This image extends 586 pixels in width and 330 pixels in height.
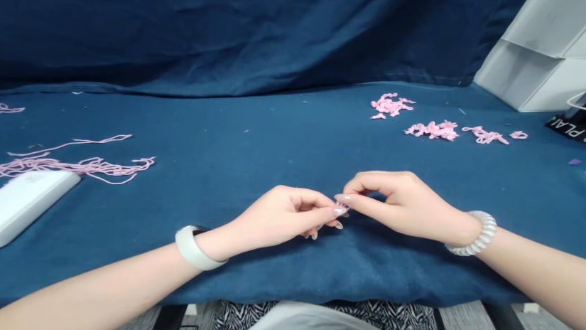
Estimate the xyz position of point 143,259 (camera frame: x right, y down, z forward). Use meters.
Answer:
(-0.128, 0.109, 0.192)

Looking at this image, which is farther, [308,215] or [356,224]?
[356,224]

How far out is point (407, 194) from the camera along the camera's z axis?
180 millimetres

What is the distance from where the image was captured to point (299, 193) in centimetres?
22.1

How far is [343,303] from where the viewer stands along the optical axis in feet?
1.081

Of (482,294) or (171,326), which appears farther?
(171,326)

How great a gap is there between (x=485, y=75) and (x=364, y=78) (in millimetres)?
308

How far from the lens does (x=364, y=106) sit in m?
0.548

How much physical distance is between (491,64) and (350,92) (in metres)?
0.351

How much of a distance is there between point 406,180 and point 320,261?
145 mm

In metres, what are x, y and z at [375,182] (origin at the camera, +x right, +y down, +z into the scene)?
(0.075, 0.021, 0.196)

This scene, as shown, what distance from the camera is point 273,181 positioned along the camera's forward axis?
1.122 feet

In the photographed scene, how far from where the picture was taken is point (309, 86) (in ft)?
2.225

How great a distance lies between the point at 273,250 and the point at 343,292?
0.302 feet

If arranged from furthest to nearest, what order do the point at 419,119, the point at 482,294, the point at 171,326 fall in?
1. the point at 419,119
2. the point at 171,326
3. the point at 482,294

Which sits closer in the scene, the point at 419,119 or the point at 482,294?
the point at 482,294

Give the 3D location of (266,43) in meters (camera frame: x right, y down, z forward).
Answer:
(-0.054, -0.351, 0.561)

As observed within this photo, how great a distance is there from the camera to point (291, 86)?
0.639 m

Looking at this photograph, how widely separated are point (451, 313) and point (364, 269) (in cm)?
90.1

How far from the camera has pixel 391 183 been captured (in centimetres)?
18.8

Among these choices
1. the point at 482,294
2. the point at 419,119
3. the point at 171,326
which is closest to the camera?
the point at 482,294

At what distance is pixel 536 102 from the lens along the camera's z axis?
44.7 cm

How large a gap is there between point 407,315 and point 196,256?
15.10 inches
